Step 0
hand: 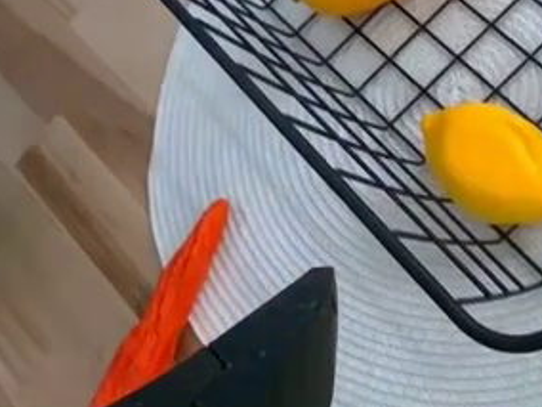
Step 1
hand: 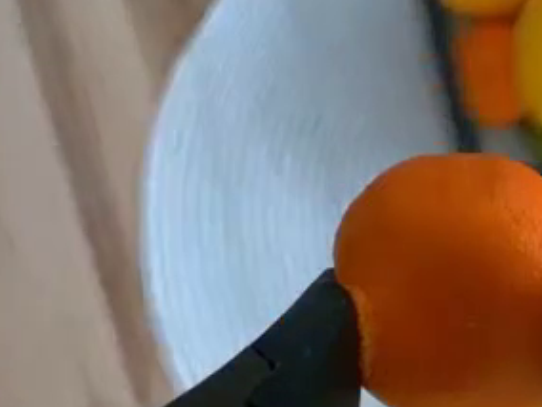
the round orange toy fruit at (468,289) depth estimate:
9.0 centimeters
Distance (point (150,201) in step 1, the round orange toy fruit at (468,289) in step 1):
20.9 centimeters
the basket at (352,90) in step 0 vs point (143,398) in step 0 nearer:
Point (143,398) in step 0
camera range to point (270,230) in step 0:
34.5 centimeters
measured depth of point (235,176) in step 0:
36.2 centimeters
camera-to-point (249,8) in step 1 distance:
27.9 centimeters
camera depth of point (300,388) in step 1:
6.8 centimeters
